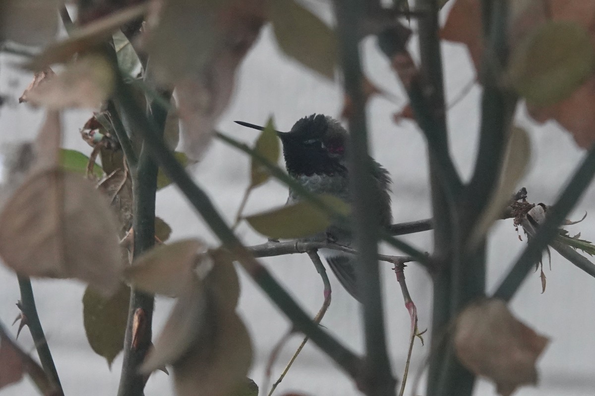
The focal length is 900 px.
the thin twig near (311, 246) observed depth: 32 centimetres
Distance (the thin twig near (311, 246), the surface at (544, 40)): 17 centimetres
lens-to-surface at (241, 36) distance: 17 centimetres
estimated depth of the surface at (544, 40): 17 centimetres
